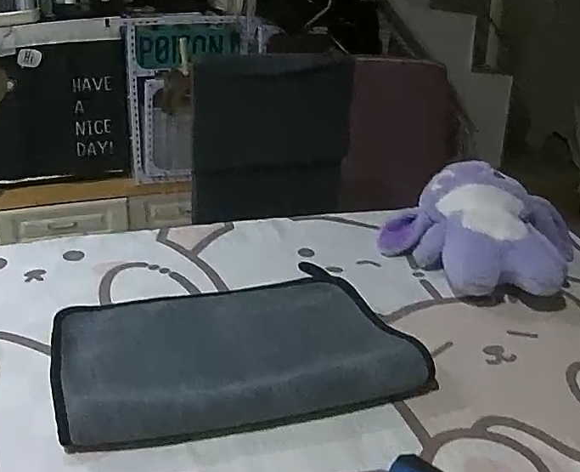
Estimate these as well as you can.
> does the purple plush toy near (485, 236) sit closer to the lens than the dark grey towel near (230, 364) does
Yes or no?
No.
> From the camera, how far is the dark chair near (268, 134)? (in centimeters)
142.4 cm.
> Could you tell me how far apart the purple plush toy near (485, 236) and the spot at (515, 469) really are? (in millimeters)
284 mm.
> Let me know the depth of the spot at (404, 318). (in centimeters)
62.1 cm.
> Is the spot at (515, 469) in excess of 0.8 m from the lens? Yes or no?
No.
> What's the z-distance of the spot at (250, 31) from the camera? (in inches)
84.9 in.
